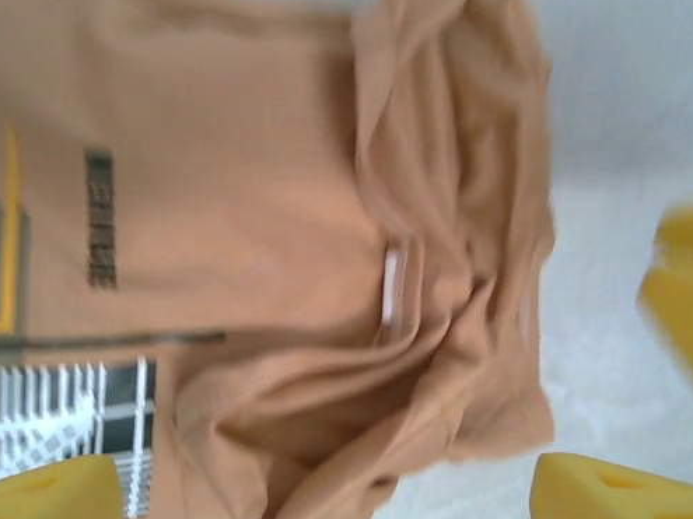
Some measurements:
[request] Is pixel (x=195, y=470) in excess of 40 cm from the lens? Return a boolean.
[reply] false
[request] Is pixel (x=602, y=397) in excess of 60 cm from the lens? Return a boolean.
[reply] false
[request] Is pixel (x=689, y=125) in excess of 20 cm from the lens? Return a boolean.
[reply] true
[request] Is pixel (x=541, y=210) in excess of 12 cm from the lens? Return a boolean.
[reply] true
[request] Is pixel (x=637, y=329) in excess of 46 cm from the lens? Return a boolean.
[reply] false
